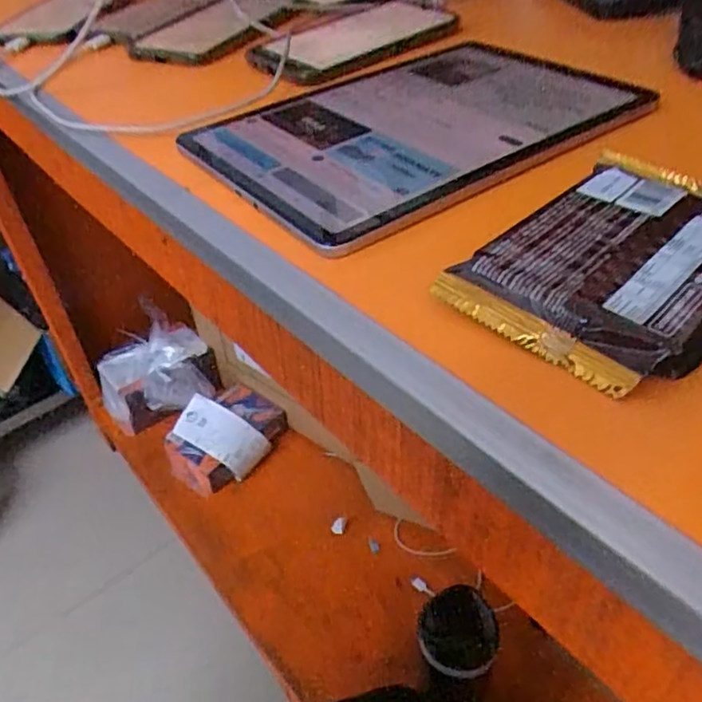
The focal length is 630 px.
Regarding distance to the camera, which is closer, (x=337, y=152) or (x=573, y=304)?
(x=573, y=304)

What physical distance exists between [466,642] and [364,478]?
43.3cm

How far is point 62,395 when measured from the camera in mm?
1259

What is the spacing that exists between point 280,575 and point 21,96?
68.9cm

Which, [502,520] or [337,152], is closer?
[502,520]

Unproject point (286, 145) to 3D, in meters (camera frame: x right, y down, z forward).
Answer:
(-0.036, -0.115, 0.353)

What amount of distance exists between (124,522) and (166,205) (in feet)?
3.54

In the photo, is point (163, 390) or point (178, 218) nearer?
point (178, 218)

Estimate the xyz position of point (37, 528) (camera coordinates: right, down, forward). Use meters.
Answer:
(-0.600, 0.339, 1.208)

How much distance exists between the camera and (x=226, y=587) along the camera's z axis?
92.8 cm

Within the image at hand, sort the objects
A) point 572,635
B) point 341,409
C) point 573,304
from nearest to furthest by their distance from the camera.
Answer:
point 572,635, point 573,304, point 341,409

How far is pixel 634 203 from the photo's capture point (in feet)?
0.87

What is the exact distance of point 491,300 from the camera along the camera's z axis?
0.24m

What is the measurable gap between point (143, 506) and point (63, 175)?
0.94m

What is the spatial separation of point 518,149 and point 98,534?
46.28 inches

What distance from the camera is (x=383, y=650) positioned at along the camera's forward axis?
850 millimetres

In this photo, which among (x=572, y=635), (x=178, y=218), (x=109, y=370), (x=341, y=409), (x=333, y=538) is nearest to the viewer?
(x=572, y=635)

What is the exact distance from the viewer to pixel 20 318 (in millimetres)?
1232

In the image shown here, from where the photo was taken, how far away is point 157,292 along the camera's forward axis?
3.653 ft

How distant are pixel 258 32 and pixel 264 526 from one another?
2.422 ft

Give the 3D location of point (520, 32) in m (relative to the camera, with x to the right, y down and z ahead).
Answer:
(0.160, -0.301, 0.597)

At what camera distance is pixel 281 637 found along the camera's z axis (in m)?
0.88

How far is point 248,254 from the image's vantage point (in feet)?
0.95
